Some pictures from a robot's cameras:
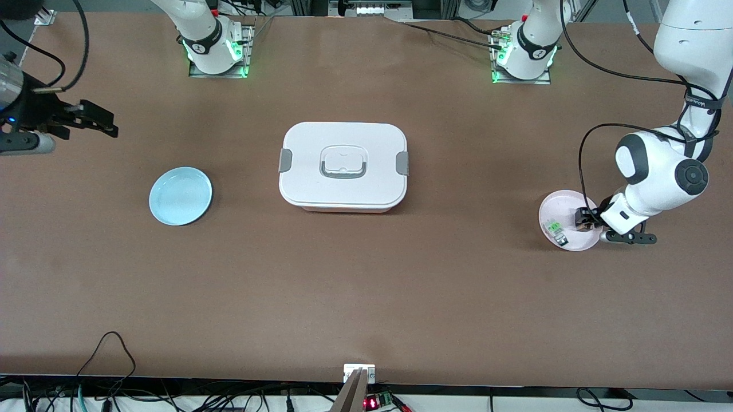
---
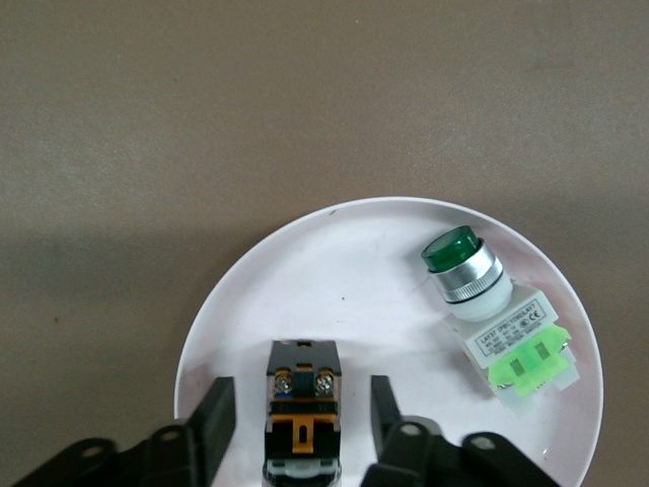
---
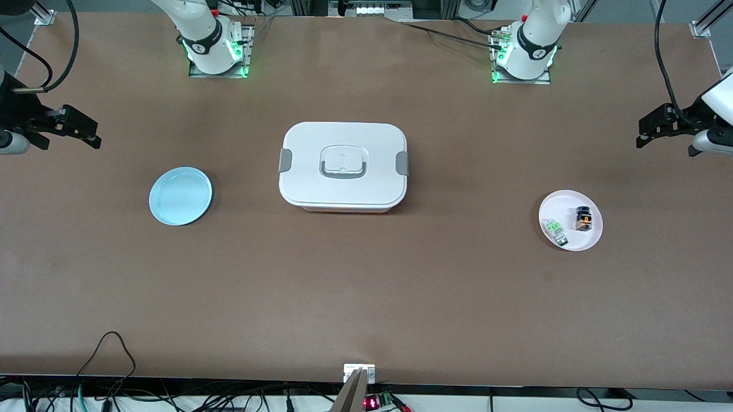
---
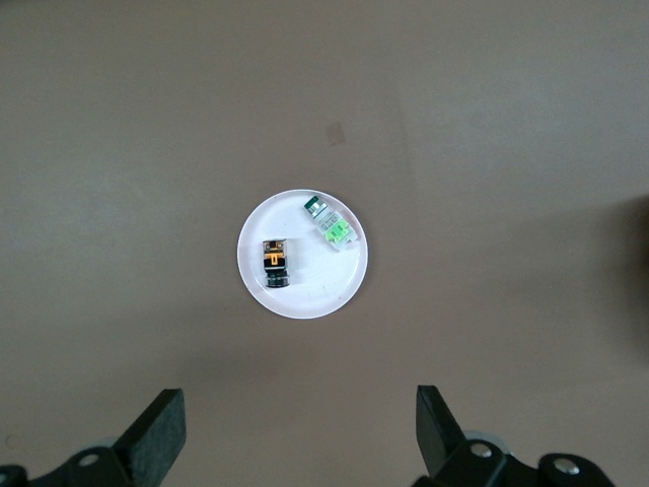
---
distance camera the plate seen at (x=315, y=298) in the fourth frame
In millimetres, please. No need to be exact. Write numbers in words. five hundred seventy-seven millimetres
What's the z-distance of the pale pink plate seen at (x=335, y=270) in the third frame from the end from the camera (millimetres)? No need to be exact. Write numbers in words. one hundred seventy-six millimetres
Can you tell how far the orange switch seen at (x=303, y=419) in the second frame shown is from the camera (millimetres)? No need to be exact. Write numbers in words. one hundred forty-nine millimetres
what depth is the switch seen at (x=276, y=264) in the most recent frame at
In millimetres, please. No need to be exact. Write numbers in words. five hundred forty-three millimetres
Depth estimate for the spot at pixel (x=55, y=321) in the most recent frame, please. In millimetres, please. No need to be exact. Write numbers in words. five hundred ninety-one millimetres
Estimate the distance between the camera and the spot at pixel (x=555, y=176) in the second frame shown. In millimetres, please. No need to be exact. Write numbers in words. one hundred seventy-seven millimetres
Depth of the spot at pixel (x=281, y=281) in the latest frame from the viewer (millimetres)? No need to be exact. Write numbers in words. five hundred fifty-five millimetres
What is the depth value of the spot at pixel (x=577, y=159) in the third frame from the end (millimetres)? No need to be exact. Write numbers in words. one hundred seventy-six millimetres
